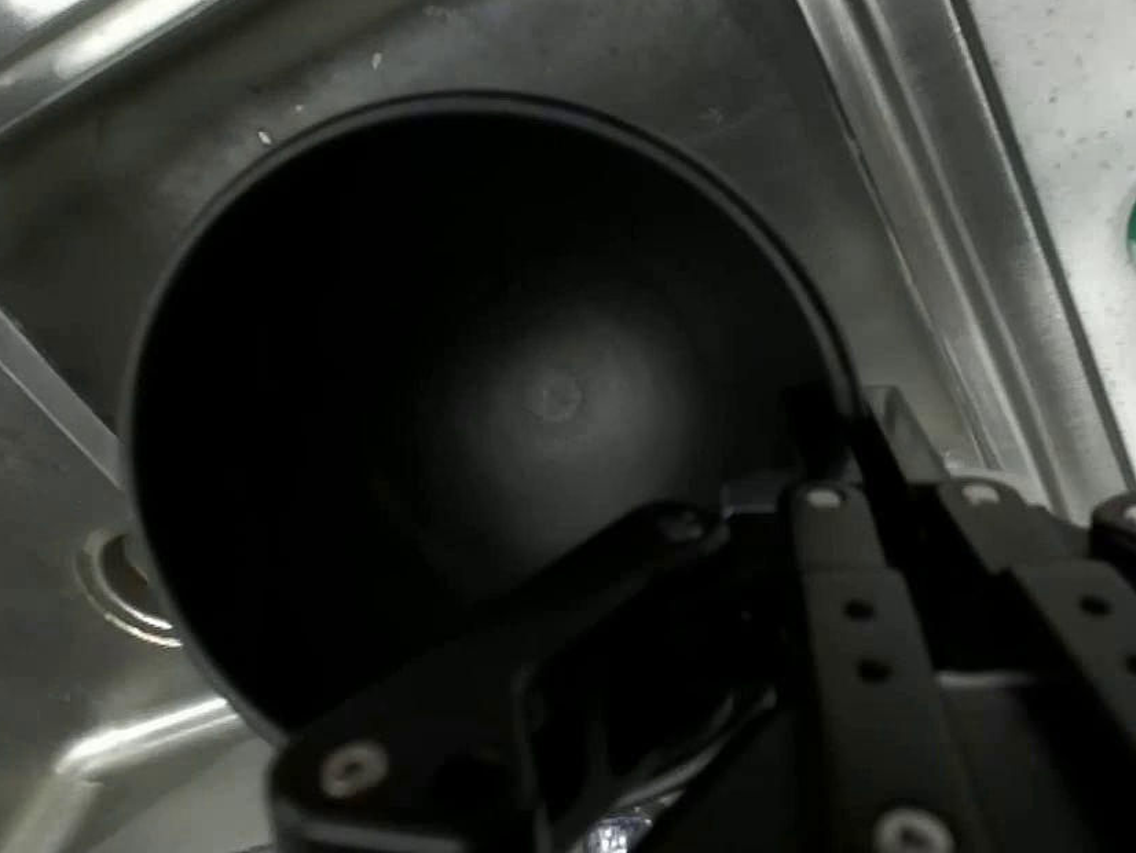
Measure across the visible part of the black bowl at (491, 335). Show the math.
Physical span: about 11.6 cm
Edge pixels: (140, 515), (740, 202)
Span in pixels = sqrt((740 - 140)^2 + (515 - 202)^2) = 677 px
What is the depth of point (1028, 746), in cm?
9.0
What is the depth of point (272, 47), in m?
0.47
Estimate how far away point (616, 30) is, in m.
0.46
